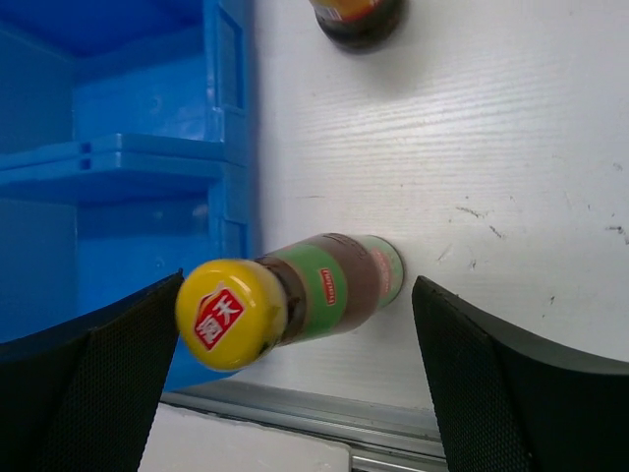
If I wanted my jaws lined up with the yellow-capped bottle at (317,287), how far would I slide sideways (centimetres)?
Answer: right 0.8
What about the blue bin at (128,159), within 30 centimetres of the jaw tips?
Answer: yes
